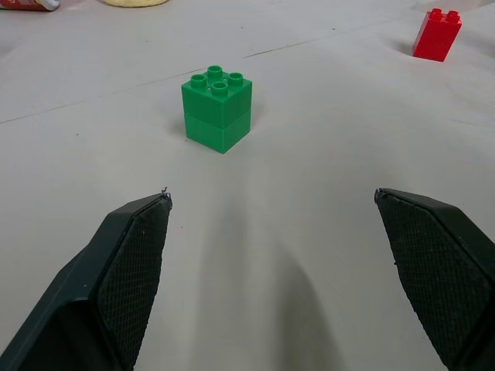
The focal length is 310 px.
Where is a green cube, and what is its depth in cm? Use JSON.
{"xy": [215, 96], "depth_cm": 18.9}
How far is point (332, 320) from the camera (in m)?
0.130
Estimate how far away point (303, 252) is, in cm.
15.7
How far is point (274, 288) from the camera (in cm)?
14.2
